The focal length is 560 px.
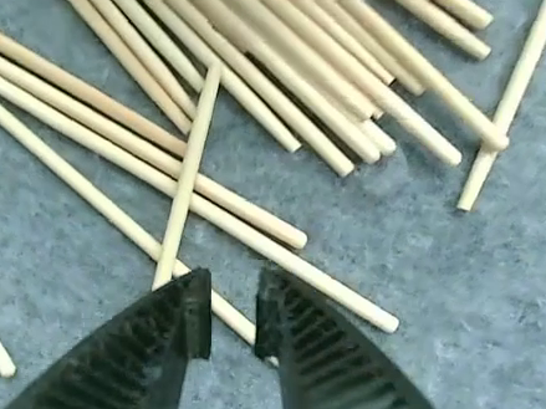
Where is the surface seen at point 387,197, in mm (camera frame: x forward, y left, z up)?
(191, -39, 3)

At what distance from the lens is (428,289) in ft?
0.633

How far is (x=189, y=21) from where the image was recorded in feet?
0.623

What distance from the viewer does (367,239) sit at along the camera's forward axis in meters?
0.194

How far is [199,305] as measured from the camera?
0.387ft

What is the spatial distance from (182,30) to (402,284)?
11.5 cm

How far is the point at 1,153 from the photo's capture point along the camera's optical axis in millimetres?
205

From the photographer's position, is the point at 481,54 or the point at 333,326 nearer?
the point at 333,326

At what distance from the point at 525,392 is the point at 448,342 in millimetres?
29

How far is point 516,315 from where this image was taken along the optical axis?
19.1cm

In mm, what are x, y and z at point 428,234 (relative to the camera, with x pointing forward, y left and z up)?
(192, -52, -10)

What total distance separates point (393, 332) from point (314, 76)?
9.1 cm

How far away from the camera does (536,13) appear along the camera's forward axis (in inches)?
7.22

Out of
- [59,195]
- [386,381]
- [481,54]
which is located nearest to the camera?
[386,381]

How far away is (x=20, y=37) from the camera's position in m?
0.201

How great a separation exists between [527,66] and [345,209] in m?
0.073

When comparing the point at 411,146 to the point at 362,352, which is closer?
the point at 362,352

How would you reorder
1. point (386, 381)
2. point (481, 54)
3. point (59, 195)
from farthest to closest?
point (59, 195)
point (481, 54)
point (386, 381)

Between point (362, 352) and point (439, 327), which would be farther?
point (439, 327)

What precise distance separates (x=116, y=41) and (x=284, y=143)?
0.070 meters

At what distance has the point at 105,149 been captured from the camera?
196 millimetres

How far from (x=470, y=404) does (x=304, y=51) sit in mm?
130

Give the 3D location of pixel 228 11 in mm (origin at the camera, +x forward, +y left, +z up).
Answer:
(185, 15, 65)
